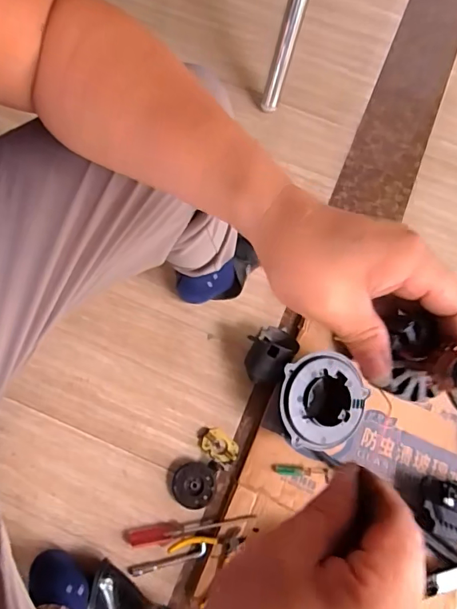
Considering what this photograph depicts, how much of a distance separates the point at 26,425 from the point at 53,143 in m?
0.532

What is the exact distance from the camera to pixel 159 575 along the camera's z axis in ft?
2.225

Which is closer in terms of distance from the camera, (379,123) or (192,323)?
(192,323)

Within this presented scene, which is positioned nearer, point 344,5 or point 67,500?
point 67,500

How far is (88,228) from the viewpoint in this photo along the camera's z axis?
1.299 ft

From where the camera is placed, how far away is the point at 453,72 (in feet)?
3.776

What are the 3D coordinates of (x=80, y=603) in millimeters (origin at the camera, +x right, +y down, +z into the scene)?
(-195, 396, 570)

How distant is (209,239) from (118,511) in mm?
472

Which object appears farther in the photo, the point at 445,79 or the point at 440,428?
the point at 445,79

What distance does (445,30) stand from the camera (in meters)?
1.217

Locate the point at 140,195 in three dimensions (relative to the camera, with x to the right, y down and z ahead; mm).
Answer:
(-76, -93, 384)

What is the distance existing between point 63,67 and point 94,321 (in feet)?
1.849

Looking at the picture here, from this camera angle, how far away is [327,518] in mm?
212

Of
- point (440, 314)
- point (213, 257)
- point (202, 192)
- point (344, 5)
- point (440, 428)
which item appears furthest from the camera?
point (344, 5)

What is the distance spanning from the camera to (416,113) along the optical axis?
108.1cm

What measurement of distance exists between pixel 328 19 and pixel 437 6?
1.142ft

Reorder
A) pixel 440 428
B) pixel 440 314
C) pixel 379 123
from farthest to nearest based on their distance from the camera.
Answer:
pixel 379 123 > pixel 440 428 > pixel 440 314

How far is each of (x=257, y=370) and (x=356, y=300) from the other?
1.676ft

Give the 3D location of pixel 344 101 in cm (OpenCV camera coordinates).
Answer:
(26.0, -45.8, 104.5)

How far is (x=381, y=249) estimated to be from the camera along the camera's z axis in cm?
23.6

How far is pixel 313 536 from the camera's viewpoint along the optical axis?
20.4 cm

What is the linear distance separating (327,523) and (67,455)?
0.619 m

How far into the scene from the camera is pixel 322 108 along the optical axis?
1.037 metres
